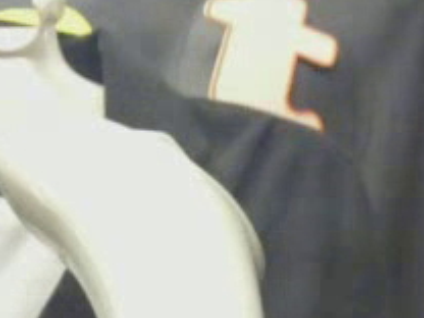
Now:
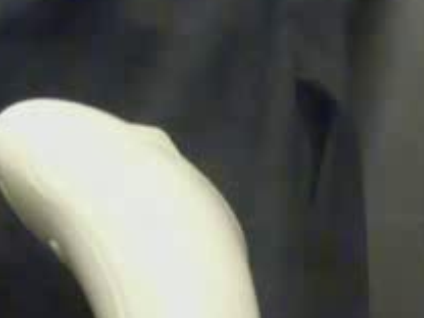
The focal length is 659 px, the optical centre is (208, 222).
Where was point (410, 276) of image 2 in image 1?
out of view
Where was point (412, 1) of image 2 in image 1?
out of view
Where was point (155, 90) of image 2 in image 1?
out of view
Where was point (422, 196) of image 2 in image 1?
out of view
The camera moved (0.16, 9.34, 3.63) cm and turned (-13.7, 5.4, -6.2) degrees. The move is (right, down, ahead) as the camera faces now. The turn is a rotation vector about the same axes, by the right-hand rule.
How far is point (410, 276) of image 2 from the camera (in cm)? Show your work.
Match in image 1: out of view, so can't triangulate
Estimated depth ≈ 81.4 cm
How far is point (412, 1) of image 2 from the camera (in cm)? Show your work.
Match in image 1: out of view, so can't triangulate
Estimated depth ≈ 84.9 cm
